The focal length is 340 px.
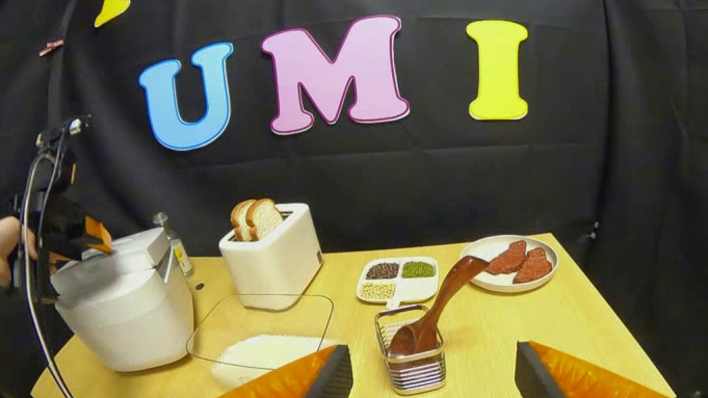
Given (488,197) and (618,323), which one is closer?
(618,323)

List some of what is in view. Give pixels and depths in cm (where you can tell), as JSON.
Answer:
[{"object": "wire chopstick holder", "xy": [414, 362]}, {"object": "white toaster", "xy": [272, 258], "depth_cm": 58.3}, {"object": "wooden spoon", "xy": [434, 308], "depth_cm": 36.9}, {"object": "cooker", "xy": [122, 314]}]

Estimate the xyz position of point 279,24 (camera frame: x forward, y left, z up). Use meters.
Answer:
(0.741, 0.221, 0.502)

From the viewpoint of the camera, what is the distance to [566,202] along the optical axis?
821 millimetres

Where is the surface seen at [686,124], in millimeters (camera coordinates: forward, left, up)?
(467, -761, 214)

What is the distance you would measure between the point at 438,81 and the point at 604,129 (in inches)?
20.46

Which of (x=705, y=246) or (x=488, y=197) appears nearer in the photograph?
(x=705, y=246)

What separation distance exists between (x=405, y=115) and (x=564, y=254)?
522 mm

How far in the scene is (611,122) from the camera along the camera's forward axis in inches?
28.61

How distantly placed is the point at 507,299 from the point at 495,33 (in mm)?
719

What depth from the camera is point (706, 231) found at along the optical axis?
0.428 metres

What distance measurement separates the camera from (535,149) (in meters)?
0.783

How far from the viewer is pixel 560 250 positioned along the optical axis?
1.970ft

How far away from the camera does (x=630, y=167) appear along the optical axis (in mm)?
678

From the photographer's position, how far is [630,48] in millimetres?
589

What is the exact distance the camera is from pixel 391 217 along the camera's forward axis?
0.875 meters

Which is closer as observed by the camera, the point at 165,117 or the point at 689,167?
the point at 689,167

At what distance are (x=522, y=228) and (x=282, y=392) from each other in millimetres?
907
